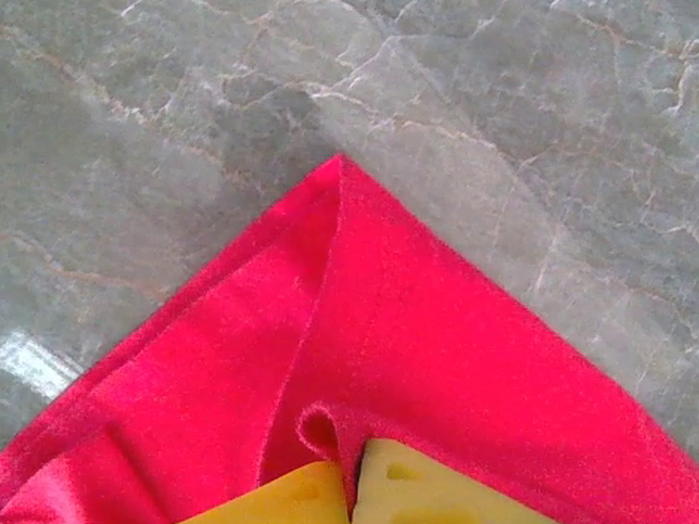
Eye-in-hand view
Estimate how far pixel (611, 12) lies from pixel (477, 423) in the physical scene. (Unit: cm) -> Approx. 12.5 centimetres
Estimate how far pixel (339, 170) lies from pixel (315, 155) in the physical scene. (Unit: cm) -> Approx. 0.8 centimetres
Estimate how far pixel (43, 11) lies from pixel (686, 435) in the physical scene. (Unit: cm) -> Approx. 23.4 centimetres
